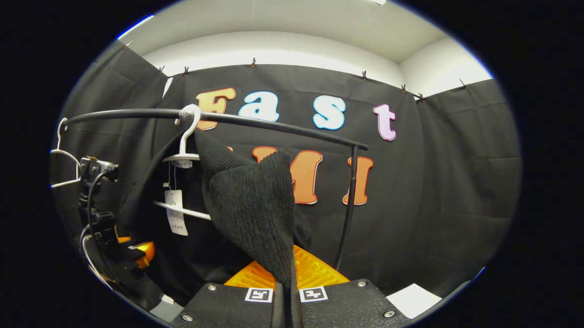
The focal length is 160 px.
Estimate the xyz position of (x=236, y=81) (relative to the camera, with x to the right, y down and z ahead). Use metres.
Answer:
(-0.367, -0.645, 0.892)

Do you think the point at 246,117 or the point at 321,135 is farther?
the point at 321,135

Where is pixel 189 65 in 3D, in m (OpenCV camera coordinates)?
(-0.859, -0.992, 0.896)

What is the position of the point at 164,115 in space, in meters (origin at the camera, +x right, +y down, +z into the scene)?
(-0.219, -0.100, 0.197)

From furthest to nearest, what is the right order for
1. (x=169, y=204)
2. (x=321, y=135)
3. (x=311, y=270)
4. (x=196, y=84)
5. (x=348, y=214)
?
(x=196, y=84), (x=348, y=214), (x=321, y=135), (x=169, y=204), (x=311, y=270)

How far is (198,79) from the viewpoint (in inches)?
34.47

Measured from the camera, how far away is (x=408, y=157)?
93.1 cm

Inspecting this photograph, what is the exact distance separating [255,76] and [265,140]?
0.538 m

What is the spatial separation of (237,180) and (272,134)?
2.504ft

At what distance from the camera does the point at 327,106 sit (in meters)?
0.914

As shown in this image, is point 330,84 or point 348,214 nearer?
point 348,214

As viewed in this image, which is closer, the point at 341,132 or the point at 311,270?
the point at 311,270

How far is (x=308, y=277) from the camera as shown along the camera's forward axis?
0.080 metres

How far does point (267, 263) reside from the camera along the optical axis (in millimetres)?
90

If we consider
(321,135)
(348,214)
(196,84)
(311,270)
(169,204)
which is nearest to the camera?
(311,270)

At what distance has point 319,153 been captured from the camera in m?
0.891

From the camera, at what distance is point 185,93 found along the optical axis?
0.858m

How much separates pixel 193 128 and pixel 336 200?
0.853 metres

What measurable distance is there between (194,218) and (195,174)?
90 mm

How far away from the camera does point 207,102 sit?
861mm

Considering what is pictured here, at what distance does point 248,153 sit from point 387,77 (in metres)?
1.415

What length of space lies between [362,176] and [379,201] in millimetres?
235

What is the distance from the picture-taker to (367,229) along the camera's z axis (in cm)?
89.4
